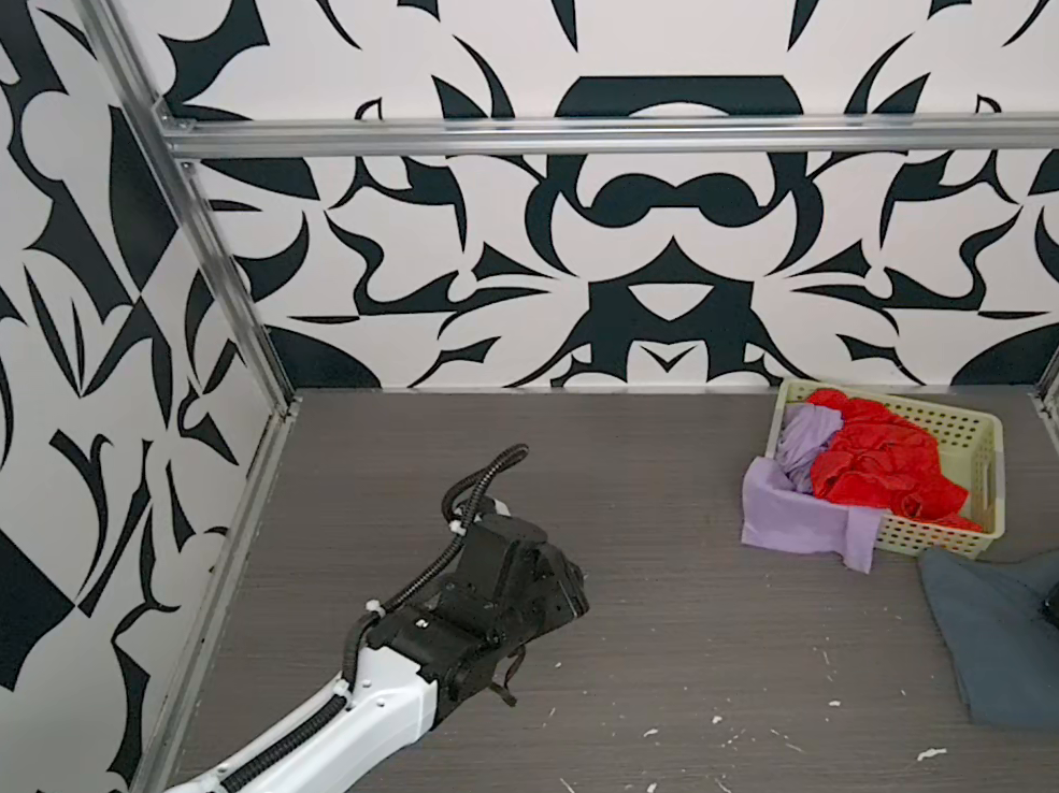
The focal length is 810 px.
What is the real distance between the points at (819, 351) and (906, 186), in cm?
28.1
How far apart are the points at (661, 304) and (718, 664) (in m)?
0.519
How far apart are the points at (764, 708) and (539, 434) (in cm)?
55.4
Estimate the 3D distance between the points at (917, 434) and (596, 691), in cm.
55.3
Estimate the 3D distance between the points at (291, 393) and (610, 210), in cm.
59.1
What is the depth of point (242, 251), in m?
1.084
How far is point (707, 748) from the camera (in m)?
0.895
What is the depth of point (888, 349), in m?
1.223
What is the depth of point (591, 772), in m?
0.885
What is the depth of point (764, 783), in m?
0.871
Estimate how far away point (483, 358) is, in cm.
124.2
